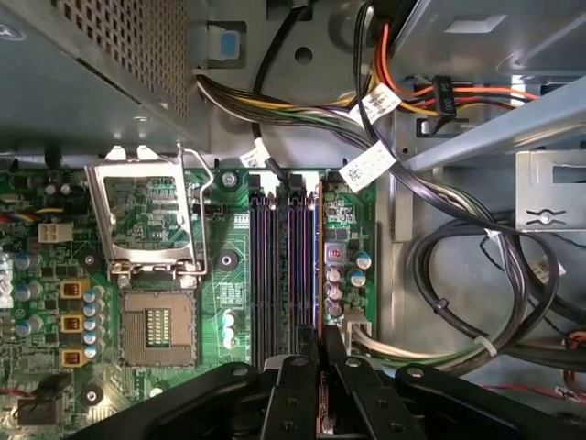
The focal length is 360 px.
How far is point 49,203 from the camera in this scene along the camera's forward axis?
19.4 centimetres

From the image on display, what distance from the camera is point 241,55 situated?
203 millimetres

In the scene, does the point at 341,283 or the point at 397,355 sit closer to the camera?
the point at 397,355

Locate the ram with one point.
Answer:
(320, 276)

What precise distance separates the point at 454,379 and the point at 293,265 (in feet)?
0.34

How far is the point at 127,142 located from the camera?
163 millimetres

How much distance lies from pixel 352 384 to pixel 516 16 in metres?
0.14

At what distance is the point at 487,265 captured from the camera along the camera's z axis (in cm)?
21.0

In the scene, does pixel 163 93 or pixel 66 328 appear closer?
pixel 163 93

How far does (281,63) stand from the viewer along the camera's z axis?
0.20 metres

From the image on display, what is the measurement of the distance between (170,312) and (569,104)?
0.19 m

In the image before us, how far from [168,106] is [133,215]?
0.264 feet

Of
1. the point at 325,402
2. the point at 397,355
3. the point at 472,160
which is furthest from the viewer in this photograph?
the point at 472,160

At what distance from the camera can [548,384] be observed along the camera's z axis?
20.5cm

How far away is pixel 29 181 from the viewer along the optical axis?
7.65 inches

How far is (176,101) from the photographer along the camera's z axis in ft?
0.48

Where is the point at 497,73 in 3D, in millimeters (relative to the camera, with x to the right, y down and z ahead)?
(105, -77, 183)

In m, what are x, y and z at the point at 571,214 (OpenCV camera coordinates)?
(0.119, -0.004, 0.153)
